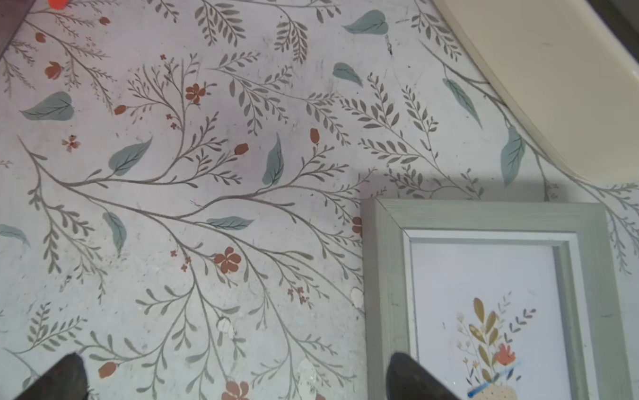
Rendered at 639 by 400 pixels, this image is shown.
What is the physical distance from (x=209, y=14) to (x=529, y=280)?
25.4cm

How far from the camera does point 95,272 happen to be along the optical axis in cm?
16.3

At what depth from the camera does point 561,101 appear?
216mm

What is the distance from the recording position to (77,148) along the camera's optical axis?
0.545ft

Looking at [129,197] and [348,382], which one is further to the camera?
[348,382]

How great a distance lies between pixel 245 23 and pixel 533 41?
16.8cm

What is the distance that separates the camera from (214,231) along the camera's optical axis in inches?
7.17

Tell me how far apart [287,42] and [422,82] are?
9.4 centimetres

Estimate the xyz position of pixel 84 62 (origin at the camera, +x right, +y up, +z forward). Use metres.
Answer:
(-0.149, 0.083, 0.173)

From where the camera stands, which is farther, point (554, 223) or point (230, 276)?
point (554, 223)

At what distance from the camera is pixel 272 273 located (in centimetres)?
18.9

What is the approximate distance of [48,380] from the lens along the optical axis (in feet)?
0.219

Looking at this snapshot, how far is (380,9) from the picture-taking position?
0.769 ft

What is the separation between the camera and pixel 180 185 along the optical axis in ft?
0.589

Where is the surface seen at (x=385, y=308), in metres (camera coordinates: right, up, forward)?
(0.034, -0.058, 0.195)

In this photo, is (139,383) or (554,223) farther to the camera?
(554,223)

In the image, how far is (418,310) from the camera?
0.206 meters

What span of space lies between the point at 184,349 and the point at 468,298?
0.168m

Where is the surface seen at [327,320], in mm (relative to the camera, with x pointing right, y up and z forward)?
(2, -66, 194)

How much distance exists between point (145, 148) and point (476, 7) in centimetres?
21.8
